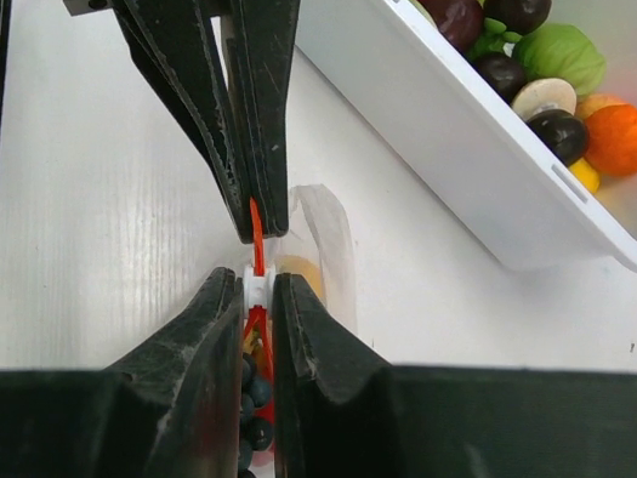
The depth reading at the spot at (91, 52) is 427 millimetres.
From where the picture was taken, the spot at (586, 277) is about 604 millimetres away.
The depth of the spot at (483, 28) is 567 millimetres.
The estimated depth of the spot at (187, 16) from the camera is 117 millimetres.
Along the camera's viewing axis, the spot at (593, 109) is 597 millimetres out.
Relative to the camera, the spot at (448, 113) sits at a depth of 443 millimetres.
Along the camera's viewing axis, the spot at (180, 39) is 120 millimetres out.
